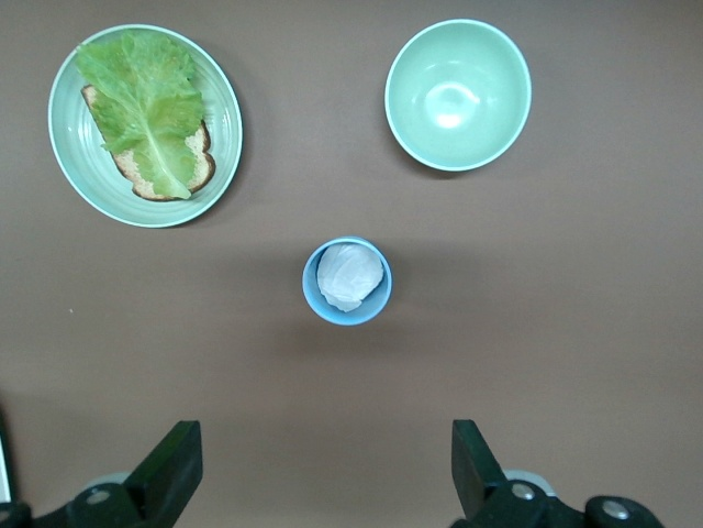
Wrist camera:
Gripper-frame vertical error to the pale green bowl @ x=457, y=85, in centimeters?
up 22.3 centimeters

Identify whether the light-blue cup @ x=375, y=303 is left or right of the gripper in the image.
right

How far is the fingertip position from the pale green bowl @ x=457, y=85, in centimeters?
37.9 centimeters

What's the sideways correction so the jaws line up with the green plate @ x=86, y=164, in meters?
left 0.276 meters

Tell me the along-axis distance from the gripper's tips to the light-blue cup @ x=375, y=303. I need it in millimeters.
249 millimeters

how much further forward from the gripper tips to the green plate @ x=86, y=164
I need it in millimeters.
298 millimeters

